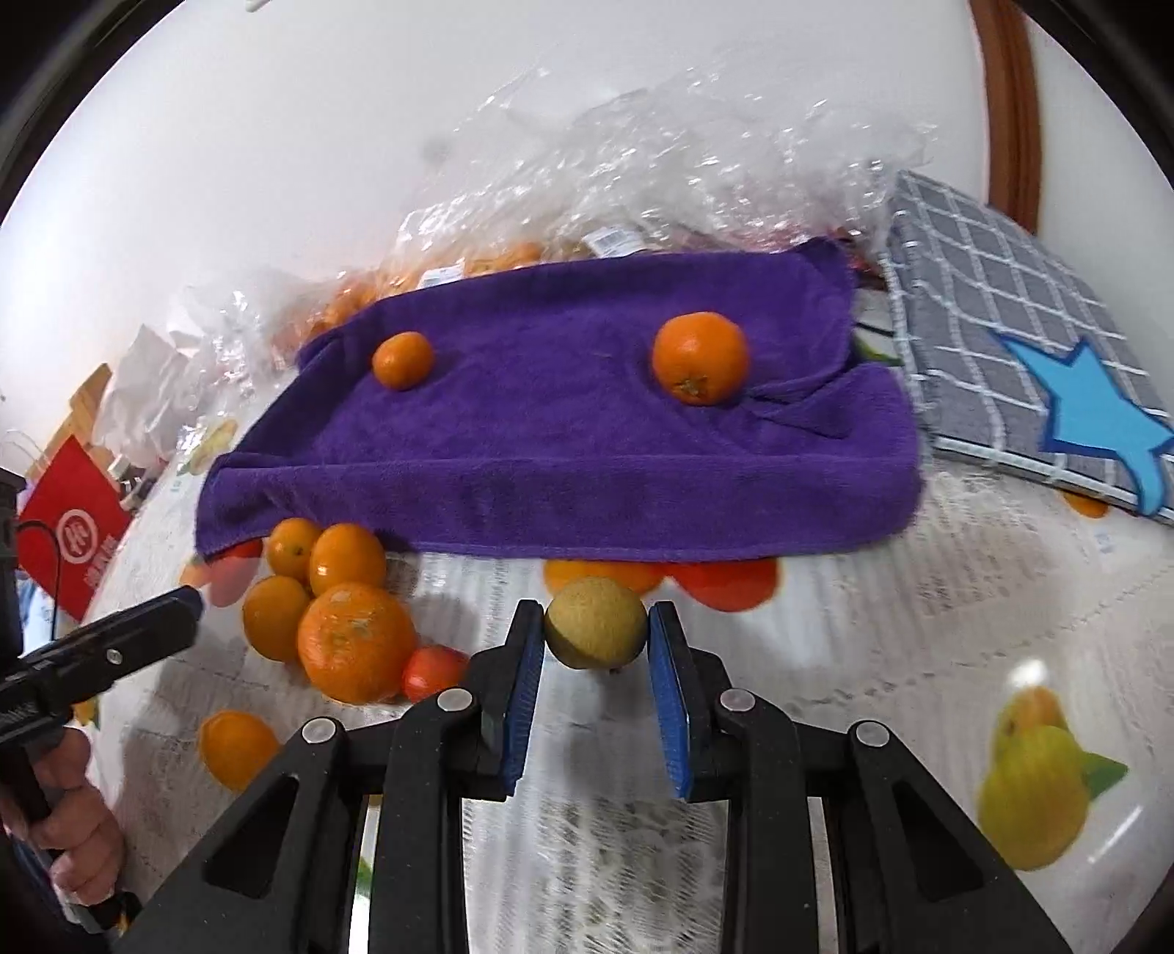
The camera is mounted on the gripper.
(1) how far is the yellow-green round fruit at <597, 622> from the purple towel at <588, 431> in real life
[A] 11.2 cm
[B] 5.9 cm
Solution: [A]
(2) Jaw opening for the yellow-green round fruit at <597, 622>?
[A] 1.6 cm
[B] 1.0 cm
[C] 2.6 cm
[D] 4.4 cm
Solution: [C]
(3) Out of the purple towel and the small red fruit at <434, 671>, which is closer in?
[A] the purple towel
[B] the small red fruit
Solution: [B]
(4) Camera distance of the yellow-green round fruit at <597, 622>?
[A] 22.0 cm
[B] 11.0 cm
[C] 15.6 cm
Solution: [B]
